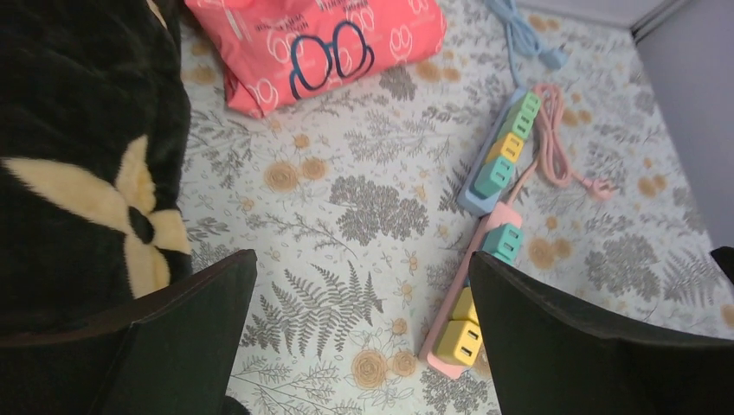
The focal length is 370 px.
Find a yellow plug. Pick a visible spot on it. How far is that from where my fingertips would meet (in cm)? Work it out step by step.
Where the fingertips would meet: at (363, 258), depth ≈ 14.9 cm
Yellow plug: at (460, 343), depth ≈ 36.4 cm
Ahead = object depth - fingertip depth = 36.4 - 14.9 = 21.5 cm
Right of the fingertips ≈ 9.2 cm
Down from the fingertips ≈ 11.1 cm
Straight-line distance = sqrt(ahead^2 + right^2 + down^2) = sqrt(21.5^2 + 9.2^2 + 11.1^2) = 25.9 cm
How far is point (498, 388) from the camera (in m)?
0.118
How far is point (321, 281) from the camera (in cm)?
41.5
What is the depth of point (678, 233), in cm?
62.1
